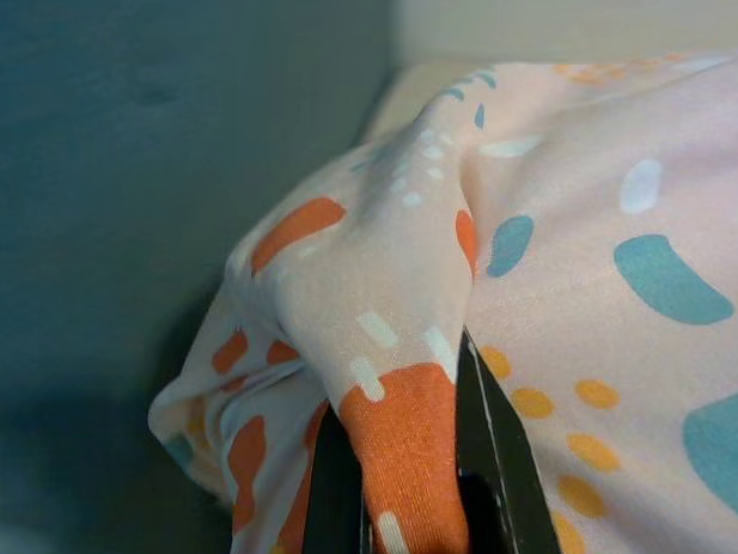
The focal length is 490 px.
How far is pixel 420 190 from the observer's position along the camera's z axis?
102 mm

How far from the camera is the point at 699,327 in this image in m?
0.100

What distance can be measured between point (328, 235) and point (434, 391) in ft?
0.137

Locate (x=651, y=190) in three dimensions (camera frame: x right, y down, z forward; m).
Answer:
(0.071, -0.022, 0.121)

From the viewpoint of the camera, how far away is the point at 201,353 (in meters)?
0.182

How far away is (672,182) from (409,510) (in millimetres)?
107

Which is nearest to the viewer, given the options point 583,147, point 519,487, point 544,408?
point 519,487

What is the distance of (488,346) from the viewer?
0.102 m

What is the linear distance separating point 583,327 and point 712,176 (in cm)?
5.8

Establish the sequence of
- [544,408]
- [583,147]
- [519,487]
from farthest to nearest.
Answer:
[583,147] → [544,408] → [519,487]

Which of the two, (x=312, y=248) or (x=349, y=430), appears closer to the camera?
(x=349, y=430)

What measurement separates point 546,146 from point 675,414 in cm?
7.7

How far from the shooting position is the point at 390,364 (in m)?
0.072

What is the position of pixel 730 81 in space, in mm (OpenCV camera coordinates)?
(97, -53, 129)

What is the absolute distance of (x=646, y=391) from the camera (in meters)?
0.094

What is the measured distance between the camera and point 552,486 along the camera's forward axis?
85 mm

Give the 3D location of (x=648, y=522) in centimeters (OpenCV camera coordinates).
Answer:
(4.6, 4.1, 8.0)

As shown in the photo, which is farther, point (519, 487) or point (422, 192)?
point (422, 192)

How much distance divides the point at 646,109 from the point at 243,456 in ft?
0.495

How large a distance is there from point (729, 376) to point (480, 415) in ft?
0.186

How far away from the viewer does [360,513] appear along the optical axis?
0.212 feet

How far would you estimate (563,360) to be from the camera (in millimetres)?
99

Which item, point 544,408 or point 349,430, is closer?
point 349,430
